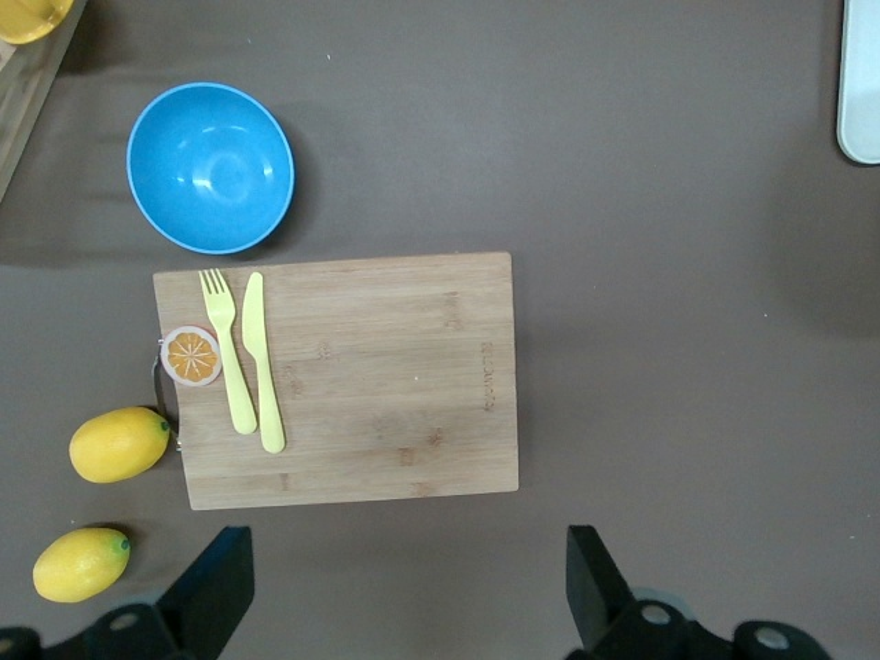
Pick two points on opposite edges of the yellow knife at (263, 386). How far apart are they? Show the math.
True size ≈ 16.8 cm
Edges: (249, 280), (272, 453)
Size in pixels = √((272 - 249)² + (453 - 280)²) = 175 px
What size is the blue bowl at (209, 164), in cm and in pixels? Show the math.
True size ≈ 13.2 cm
Edges: (143, 213), (277, 123)
Size in pixels = √((277 - 143)² + (213 - 123)²) = 161 px
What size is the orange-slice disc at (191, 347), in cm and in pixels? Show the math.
True size ≈ 5.6 cm
Edges: (191, 326), (191, 385)
Size in pixels = 385 - 326 = 59 px
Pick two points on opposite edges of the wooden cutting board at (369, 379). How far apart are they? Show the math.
True size ≈ 32.3 cm
Edges: (176, 391), (514, 371)
Size in pixels = √((514 - 176)² + (391 - 371)²) = 339 px
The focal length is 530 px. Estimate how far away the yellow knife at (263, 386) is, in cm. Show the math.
Distance = focal length · true size / size in pixels = 530 · 16.8 / 175 = 50.9 cm
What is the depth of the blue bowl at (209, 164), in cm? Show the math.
Distance = focal length · true size / size in pixels = 530 · 13.2 / 161 = 43.5 cm
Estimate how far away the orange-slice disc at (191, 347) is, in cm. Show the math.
Distance = focal length · true size / size in pixels = 530 · 5.6 / 59 = 50.3 cm
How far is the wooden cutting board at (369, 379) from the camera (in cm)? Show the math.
Distance = focal length · true size / size in pixels = 530 · 32.3 / 339 = 50.5 cm
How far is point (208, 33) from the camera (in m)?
0.46
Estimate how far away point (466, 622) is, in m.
0.57
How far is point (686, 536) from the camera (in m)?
0.56
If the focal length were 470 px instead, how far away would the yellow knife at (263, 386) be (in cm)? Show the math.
Distance = focal length · true size / size in pixels = 470 · 16.8 / 175 = 45.1 cm
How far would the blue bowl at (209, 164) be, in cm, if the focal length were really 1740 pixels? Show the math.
Distance = focal length · true size / size in pixels = 1740 · 13.2 / 161 = 142.7 cm
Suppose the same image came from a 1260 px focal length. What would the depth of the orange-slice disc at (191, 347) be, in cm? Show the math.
Distance = focal length · true size / size in pixels = 1260 · 5.6 / 59 = 119.6 cm
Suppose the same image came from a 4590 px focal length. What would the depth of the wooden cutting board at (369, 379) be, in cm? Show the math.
Distance = focal length · true size / size in pixels = 4590 · 32.3 / 339 = 437.3 cm
